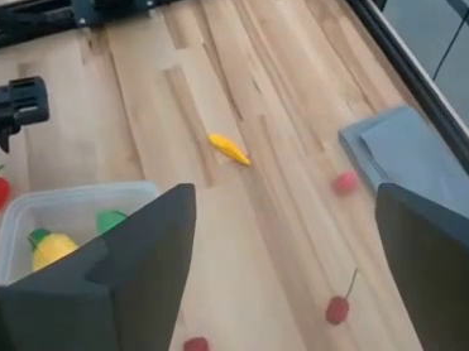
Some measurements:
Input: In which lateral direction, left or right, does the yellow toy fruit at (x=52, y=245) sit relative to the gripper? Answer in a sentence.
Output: Relative to the end effector, the yellow toy fruit at (x=52, y=245) falls on the left.
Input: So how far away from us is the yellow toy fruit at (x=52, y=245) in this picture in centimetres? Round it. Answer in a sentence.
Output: The yellow toy fruit at (x=52, y=245) sits 44 cm from the camera.
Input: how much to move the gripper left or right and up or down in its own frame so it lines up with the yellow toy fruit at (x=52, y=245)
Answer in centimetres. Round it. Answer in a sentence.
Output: To line the gripper up with the yellow toy fruit at (x=52, y=245) in its own frame, it should move 23 cm to the left and 22 cm down.
